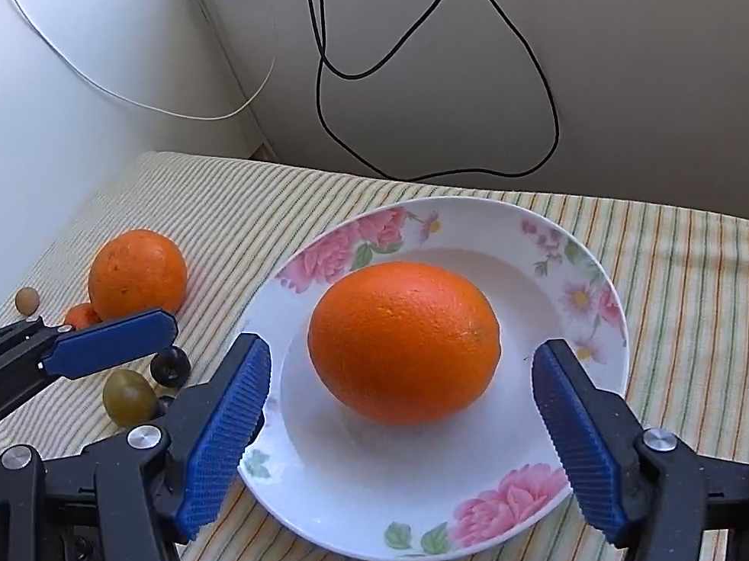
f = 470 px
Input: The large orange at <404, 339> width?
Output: approx. 72 mm
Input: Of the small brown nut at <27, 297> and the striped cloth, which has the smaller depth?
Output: the striped cloth
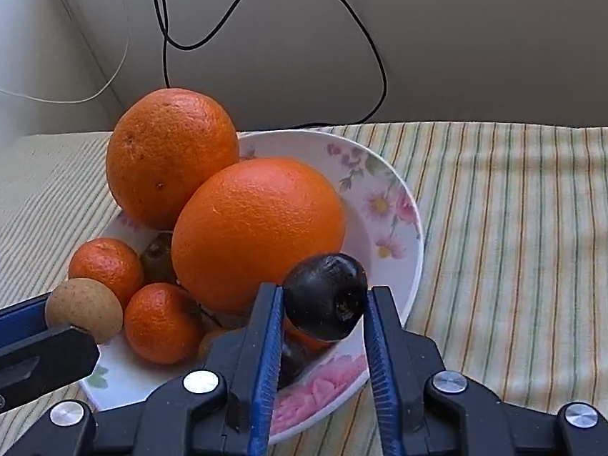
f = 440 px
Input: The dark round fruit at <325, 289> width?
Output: approx. 22 mm
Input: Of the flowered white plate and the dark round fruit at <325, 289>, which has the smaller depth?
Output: the dark round fruit
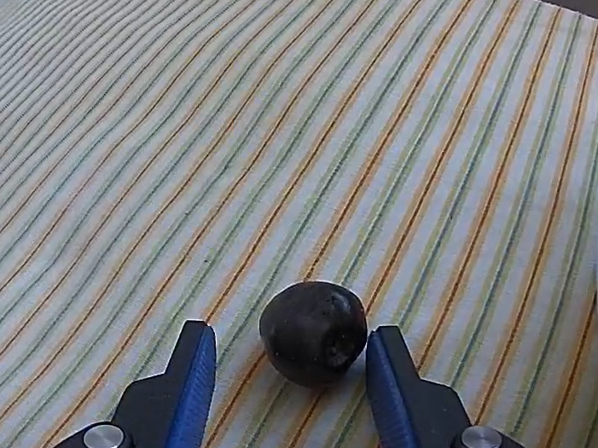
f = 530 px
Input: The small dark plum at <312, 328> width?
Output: approx. 23 mm
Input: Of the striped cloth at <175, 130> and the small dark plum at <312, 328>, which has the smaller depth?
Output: the small dark plum
